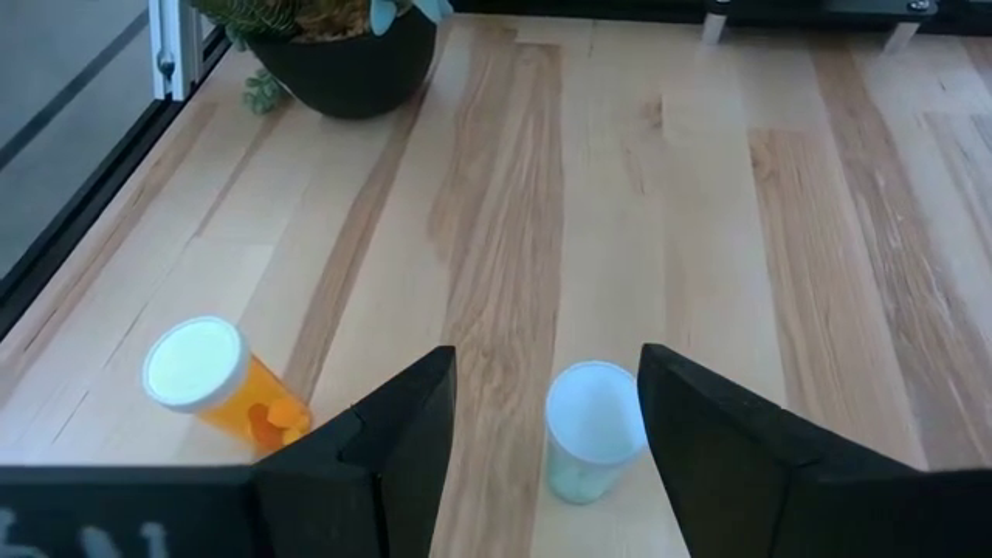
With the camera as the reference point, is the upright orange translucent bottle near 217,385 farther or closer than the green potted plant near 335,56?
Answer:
closer
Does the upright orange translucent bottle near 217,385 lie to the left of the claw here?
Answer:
yes
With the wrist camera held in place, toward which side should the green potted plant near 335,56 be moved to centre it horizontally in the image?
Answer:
right
